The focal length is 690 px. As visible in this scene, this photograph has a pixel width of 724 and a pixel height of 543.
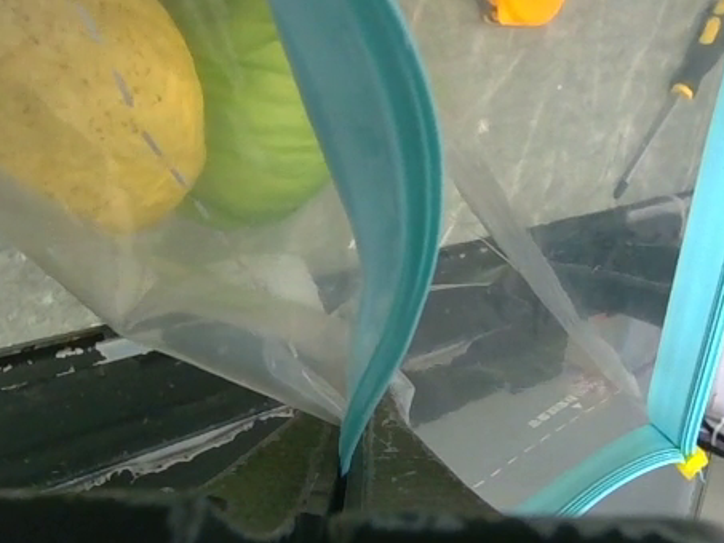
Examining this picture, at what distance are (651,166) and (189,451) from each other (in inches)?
16.92

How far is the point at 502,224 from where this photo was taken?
0.464 m

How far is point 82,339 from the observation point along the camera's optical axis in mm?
302

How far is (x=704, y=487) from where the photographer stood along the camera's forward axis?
84.5 centimetres

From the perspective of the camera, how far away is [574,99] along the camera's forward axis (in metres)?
0.476

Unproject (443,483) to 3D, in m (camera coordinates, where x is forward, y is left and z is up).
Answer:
(0.082, -0.010, -0.026)

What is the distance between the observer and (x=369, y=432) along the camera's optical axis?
0.100m

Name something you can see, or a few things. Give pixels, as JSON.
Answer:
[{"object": "zipper", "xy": [390, 147]}]

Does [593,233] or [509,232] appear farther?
[593,233]

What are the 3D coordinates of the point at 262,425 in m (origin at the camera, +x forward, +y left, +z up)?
(0.373, 0.053, -0.084)

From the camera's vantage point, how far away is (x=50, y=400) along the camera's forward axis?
0.979 feet

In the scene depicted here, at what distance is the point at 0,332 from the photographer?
28.1 cm

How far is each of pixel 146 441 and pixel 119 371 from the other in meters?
0.040

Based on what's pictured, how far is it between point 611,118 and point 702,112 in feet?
0.464

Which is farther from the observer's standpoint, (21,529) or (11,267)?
(11,267)

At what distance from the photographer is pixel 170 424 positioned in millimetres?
339

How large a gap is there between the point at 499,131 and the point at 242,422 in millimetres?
236

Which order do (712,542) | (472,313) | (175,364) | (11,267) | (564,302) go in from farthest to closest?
(564,302)
(472,313)
(175,364)
(11,267)
(712,542)
